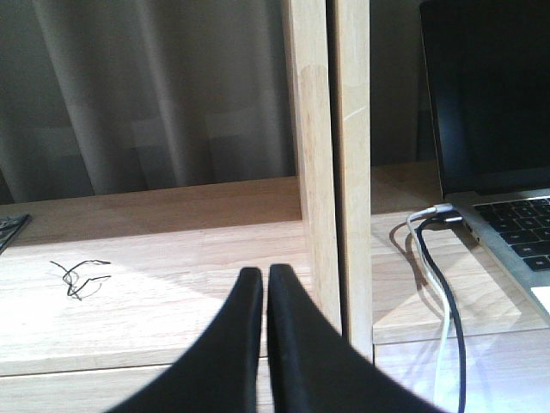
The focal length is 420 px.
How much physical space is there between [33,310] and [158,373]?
0.14m

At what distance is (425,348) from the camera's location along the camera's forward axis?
33.9 cm

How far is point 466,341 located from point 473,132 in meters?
0.25

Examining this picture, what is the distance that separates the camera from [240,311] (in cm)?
9.1

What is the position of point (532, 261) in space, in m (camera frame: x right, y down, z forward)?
(0.223, 0.061, 0.358)

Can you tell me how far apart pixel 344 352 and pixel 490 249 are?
35.7cm

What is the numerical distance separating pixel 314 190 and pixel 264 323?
118 mm

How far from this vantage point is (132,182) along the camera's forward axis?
26.75 inches

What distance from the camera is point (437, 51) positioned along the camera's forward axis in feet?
1.59

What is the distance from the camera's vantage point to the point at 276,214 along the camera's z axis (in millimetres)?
502

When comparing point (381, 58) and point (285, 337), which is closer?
point (285, 337)

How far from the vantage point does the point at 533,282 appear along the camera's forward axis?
33.8 centimetres

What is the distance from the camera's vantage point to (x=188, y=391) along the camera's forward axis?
0.208 ft

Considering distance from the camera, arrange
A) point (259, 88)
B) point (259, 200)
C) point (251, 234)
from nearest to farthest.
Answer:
point (251, 234)
point (259, 200)
point (259, 88)

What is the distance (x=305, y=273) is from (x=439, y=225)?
0.16 meters

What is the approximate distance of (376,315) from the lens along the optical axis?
13.46 inches

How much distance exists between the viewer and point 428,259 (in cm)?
37.4

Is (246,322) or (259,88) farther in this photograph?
(259,88)

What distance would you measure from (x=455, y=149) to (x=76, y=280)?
42.7 centimetres

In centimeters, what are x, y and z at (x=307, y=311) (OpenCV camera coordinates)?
(0.9, 2.6, 9.1)

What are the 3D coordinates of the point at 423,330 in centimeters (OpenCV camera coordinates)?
(12.3, 11.0, 33.3)

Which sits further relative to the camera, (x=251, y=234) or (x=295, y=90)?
(x=251, y=234)

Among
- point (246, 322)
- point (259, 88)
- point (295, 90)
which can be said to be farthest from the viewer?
point (259, 88)
